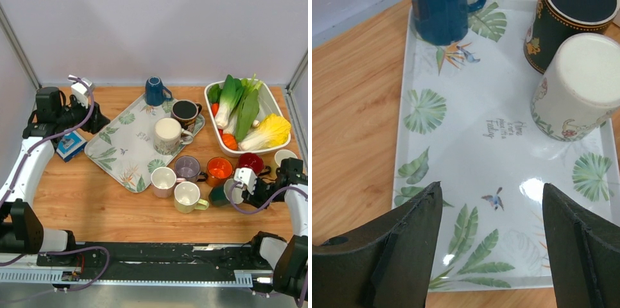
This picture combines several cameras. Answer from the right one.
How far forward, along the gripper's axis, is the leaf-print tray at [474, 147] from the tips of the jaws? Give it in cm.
Estimated 17.6 centimetres.
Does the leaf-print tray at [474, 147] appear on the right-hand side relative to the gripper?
no
